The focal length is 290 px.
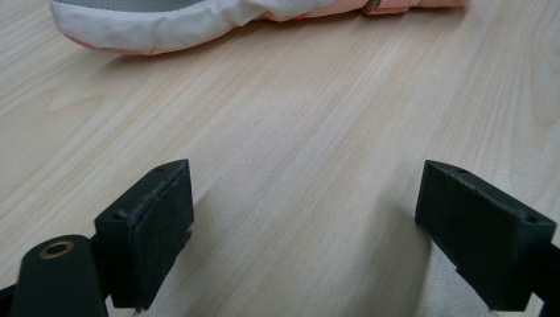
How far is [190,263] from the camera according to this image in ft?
0.311

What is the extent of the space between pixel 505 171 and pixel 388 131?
0.047 meters

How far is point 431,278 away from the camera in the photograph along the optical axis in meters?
0.093

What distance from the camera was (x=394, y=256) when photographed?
96mm

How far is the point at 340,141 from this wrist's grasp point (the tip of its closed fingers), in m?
0.020

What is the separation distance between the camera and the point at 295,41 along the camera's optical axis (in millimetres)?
145

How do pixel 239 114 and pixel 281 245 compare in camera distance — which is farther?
pixel 239 114

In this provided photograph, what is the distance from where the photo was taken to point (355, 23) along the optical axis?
5.99 inches

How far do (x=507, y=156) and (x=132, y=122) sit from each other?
156 mm

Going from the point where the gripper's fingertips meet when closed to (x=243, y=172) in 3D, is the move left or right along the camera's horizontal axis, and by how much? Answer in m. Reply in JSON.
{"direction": "left", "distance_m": 0.024}

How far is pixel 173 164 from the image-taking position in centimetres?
7.6

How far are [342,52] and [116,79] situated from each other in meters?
0.109

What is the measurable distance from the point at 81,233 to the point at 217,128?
0.202 feet

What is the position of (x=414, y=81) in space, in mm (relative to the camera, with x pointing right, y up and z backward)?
(63, 36, -133)

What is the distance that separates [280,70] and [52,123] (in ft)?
0.335

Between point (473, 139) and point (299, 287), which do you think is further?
point (473, 139)

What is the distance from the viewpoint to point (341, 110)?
0.410 ft

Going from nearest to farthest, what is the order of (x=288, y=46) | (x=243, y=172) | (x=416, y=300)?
(x=416, y=300) < (x=243, y=172) < (x=288, y=46)

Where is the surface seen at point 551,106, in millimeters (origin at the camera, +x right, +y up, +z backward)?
(121, 23, -126)

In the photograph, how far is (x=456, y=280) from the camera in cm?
9.3

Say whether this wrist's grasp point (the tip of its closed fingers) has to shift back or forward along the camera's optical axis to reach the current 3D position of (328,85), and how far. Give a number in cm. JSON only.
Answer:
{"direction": "forward", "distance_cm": 1.9}

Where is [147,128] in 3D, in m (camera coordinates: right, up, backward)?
(-0.055, 0.012, -0.120)

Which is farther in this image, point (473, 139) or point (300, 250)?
point (473, 139)

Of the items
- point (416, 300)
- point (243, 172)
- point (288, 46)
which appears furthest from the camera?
point (288, 46)

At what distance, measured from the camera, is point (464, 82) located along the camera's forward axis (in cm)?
13.3

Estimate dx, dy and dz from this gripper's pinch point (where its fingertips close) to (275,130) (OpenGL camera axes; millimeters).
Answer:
(-12, 18, -7)

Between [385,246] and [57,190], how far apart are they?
12.2 cm
